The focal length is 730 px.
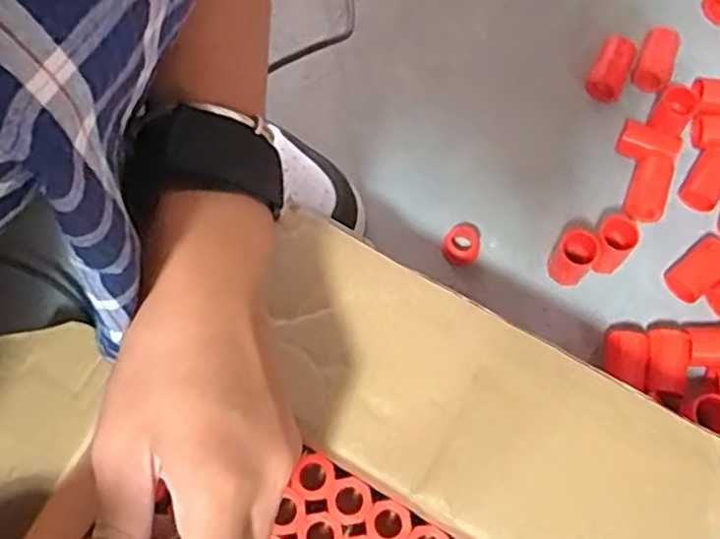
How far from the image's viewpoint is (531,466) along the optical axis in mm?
338

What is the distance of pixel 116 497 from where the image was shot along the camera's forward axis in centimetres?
24.8

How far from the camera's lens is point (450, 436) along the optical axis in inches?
13.58

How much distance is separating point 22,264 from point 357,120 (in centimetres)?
24.2

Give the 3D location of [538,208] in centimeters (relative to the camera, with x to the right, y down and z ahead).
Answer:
(11.8, -4.1, 48.4)

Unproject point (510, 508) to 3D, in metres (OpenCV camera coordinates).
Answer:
(0.068, 0.107, 0.331)

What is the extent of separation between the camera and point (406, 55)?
53.7 cm

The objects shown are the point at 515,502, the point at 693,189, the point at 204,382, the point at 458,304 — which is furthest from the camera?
the point at 693,189

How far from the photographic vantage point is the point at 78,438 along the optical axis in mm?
357

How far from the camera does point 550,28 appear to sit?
53.7 cm

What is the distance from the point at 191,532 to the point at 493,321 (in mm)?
194

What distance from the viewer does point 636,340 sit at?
0.440m

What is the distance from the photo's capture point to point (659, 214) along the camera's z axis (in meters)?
0.466

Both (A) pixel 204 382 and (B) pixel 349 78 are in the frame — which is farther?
(B) pixel 349 78

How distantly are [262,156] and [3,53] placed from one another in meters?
0.166

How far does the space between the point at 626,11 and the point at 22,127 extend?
20.17 inches

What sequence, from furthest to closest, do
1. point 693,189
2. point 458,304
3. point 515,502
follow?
1. point 693,189
2. point 458,304
3. point 515,502

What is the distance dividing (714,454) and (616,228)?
160 millimetres

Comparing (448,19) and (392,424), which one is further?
(448,19)

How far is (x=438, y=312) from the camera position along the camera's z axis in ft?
1.228

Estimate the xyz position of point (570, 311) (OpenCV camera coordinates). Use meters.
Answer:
(0.133, 0.026, 0.465)

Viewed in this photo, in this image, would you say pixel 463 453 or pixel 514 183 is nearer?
pixel 463 453

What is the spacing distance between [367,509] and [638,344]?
0.618 ft
